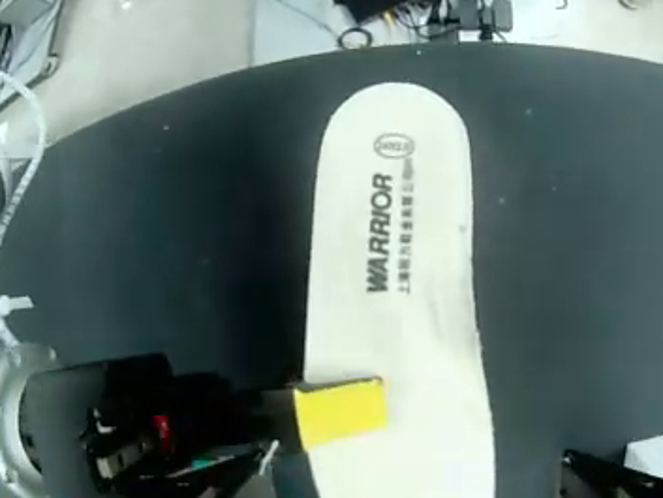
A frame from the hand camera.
nearer to lens (the spot at column 273, row 380 / the insole @ column 412, row 367): The insole @ column 412, row 367
measured distance the insole @ column 412, row 367 to the round stamp @ column 397, row 145: 0.095 metres
the round stamp @ column 397, row 145 distance from lens: 0.168 metres
the spot at column 124, row 130 to the spot at column 583, row 386 dist: 0.500 metres
